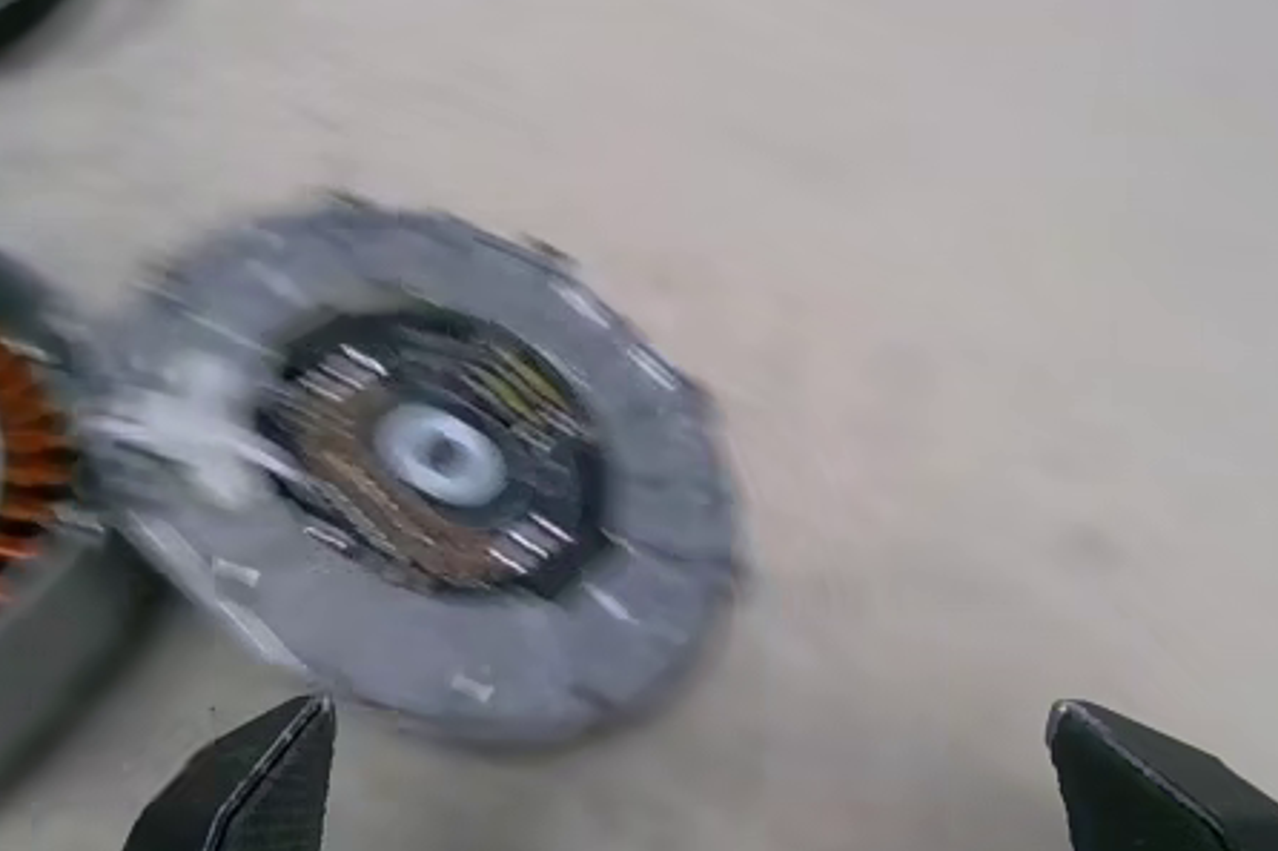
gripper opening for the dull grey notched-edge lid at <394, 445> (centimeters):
9.6
